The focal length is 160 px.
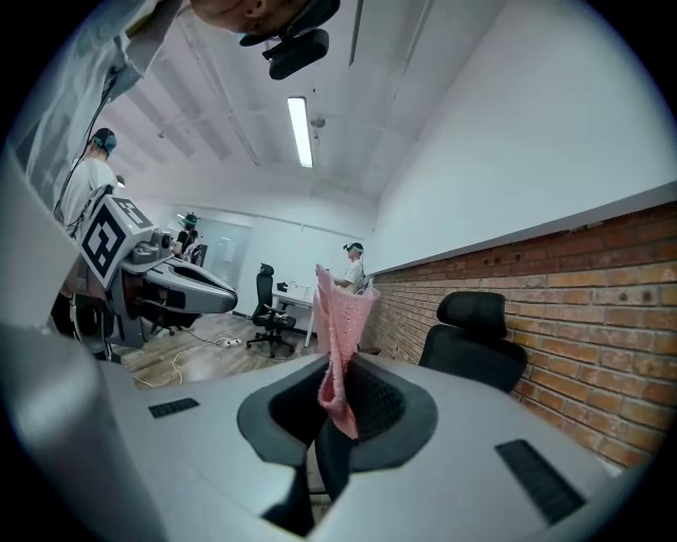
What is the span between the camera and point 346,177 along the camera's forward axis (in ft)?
10.26

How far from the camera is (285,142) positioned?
2491mm

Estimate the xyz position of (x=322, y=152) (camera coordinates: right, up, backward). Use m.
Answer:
(-0.339, 2.201, -2.569)

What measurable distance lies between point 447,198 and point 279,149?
10.994 feet

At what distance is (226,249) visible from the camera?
124.14 inches

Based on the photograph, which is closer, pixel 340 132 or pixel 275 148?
pixel 340 132

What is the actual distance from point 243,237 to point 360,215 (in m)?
2.63

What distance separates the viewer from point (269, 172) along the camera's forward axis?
10.697 feet

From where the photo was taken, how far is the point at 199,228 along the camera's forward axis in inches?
122.84

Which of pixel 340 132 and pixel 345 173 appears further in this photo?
pixel 345 173

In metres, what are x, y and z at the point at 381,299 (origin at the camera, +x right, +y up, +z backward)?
(0.628, -0.433, -2.372)

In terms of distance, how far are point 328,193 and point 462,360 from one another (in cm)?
359.3

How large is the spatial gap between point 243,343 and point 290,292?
3.530ft

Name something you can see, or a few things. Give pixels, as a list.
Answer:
- cloth [339, 319]

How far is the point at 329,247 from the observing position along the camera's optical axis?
3.26 metres

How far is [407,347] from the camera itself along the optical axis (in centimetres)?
127.2

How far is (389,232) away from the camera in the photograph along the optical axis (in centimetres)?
219.0

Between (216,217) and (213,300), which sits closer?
(213,300)
